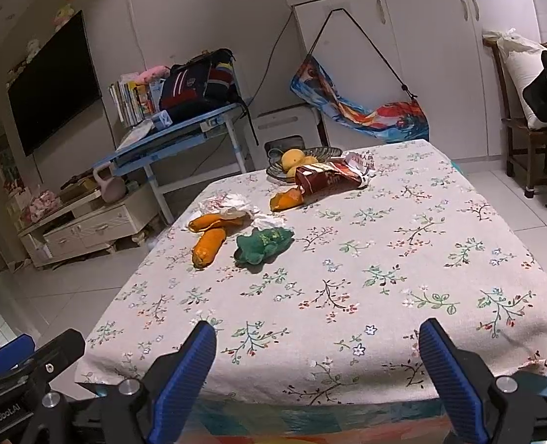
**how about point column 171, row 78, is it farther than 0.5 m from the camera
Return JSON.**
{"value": true}

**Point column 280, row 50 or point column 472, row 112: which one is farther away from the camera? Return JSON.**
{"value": "point column 280, row 50"}

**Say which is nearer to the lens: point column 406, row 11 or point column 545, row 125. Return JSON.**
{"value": "point column 545, row 125"}

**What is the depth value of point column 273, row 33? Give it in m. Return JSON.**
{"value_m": 1.37}

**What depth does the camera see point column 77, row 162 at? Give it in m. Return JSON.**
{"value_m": 2.01}

